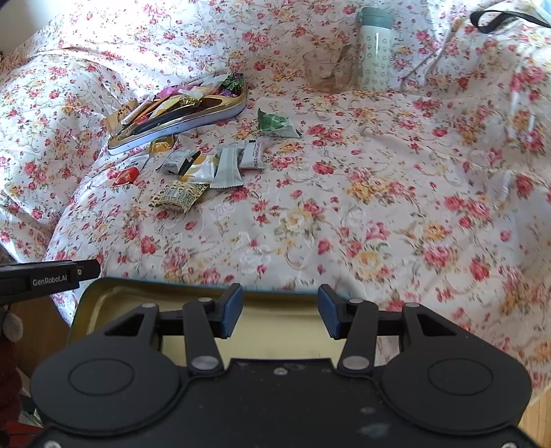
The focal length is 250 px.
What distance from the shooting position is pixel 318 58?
0.468m

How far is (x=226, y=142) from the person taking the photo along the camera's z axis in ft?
1.276

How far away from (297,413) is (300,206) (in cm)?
25.4

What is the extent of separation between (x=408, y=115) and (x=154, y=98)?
0.521m

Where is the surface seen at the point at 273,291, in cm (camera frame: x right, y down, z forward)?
(-0.8, 5.8, 22.6)

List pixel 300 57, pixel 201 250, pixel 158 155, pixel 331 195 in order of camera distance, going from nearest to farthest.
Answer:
pixel 201 250 → pixel 331 195 → pixel 158 155 → pixel 300 57

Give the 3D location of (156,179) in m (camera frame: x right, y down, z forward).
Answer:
(-0.197, -0.073, 0.362)

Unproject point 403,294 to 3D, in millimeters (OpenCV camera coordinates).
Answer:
(110, 63, 212)

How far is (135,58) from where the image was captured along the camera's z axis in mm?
451

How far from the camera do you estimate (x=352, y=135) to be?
356 millimetres

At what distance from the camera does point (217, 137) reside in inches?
15.95

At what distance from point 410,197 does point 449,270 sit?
3.91 inches

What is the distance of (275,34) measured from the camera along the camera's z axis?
1.410 feet

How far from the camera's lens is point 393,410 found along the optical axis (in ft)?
0.128

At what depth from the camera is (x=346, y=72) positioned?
0.421 metres

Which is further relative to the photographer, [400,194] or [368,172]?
[368,172]

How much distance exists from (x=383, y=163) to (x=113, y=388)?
1.120 feet

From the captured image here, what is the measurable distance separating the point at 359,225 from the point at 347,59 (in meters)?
0.354

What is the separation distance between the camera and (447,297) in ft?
0.663

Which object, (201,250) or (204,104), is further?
(204,104)

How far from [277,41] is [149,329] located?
571 millimetres

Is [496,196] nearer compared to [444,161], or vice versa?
[496,196]

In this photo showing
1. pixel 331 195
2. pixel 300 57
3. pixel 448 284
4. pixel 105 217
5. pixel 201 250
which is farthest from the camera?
pixel 300 57
